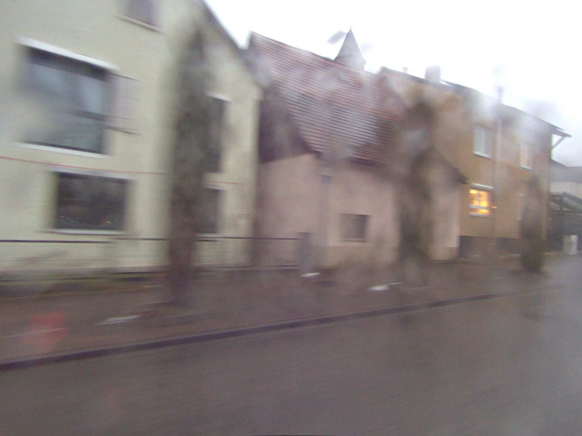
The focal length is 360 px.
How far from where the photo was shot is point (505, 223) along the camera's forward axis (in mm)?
16649

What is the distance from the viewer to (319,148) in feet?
33.0

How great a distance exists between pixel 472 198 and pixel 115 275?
555 inches

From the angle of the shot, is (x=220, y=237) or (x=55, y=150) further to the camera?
(x=220, y=237)

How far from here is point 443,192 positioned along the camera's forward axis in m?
14.0

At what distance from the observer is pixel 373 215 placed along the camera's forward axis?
474 inches

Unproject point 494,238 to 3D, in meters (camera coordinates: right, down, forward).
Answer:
(9.16, 0.87, 16.02)

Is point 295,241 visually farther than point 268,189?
No

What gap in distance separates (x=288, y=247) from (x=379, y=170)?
13.2ft

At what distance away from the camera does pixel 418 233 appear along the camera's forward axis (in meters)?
7.49

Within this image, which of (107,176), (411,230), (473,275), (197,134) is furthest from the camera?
(473,275)

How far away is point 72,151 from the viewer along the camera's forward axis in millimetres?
8711

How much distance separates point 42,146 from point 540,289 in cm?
1237

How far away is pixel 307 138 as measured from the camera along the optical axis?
10639 mm

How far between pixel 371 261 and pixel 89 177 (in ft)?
27.4

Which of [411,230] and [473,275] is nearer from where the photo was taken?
[411,230]

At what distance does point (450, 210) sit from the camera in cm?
1426

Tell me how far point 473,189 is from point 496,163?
2005 mm

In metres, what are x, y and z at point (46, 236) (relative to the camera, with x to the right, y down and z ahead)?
(-5.73, 0.43, 8.46)

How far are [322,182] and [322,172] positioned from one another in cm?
28

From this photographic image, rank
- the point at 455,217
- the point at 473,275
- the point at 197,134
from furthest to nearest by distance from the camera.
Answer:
the point at 455,217
the point at 473,275
the point at 197,134

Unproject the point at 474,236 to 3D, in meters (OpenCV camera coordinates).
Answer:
(7.90, 0.78, 15.33)

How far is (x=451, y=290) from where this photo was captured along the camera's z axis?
7.91 m
